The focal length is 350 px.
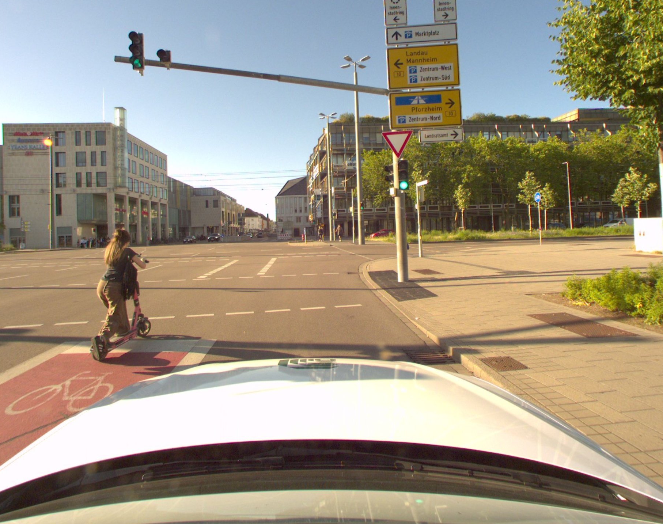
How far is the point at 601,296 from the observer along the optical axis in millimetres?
6143

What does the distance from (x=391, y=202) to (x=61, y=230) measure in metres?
57.7

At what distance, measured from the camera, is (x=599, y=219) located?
7336 centimetres

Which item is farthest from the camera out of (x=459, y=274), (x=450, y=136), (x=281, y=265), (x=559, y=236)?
(x=559, y=236)

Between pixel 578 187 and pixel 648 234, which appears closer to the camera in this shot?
pixel 648 234

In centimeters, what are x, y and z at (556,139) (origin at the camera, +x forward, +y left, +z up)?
(6509, -4004, 2182)

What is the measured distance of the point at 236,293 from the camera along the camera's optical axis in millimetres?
8320

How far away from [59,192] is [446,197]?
210 feet

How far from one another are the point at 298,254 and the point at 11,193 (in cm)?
6211

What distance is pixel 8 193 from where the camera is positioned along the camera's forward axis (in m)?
53.8

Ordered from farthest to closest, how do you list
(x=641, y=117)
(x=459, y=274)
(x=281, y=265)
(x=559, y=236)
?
(x=559, y=236)
(x=281, y=265)
(x=459, y=274)
(x=641, y=117)

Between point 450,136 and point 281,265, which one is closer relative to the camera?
point 450,136

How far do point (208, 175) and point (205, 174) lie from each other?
1.02 ft

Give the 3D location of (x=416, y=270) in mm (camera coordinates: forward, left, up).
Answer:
(12172, -2807, -248)

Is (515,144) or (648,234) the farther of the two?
(515,144)

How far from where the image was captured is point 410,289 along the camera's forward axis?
8490 mm

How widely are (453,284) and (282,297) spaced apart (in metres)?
4.17

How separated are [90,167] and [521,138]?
72943 mm

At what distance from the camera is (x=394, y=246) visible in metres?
25.9

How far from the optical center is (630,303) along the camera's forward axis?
18.5 feet

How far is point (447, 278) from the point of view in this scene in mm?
10175

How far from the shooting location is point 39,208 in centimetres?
5475

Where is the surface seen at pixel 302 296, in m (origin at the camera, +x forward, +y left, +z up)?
(7.97, 0.66, -0.75)
